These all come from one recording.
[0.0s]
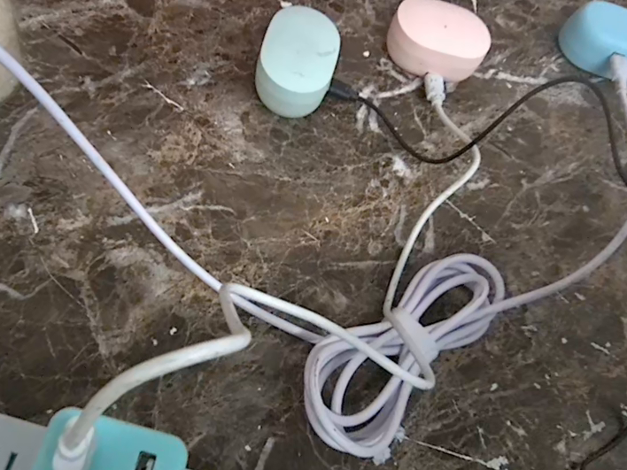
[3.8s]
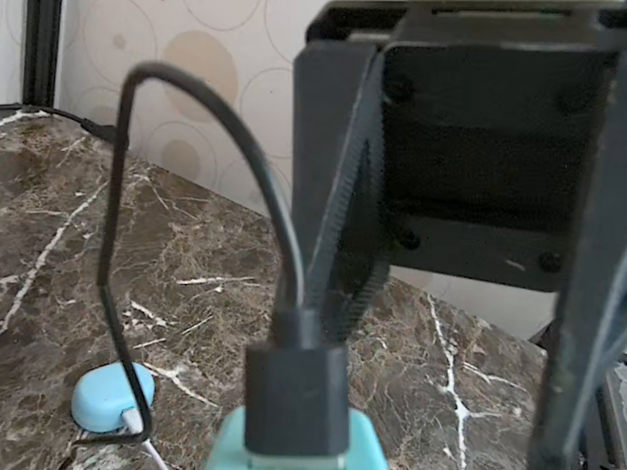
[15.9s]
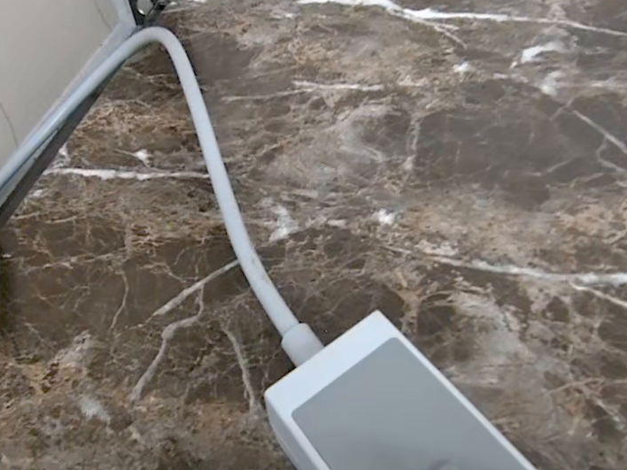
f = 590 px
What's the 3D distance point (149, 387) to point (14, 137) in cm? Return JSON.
{"value_cm": 23.3}

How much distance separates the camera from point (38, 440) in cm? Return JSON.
{"value_cm": 19.6}

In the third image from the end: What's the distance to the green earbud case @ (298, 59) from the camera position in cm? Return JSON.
{"value_cm": 31.6}

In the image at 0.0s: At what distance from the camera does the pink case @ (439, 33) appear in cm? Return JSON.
{"value_cm": 35.6}

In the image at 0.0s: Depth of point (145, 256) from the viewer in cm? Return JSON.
{"value_cm": 27.2}

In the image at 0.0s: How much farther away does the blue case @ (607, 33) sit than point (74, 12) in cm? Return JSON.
{"value_cm": 7.3}

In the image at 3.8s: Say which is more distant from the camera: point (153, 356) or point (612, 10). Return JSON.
{"value": "point (153, 356)"}

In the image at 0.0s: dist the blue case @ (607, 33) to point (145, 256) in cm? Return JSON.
{"value_cm": 32.1}

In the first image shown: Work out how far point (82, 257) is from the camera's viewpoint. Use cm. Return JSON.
{"value_cm": 26.3}

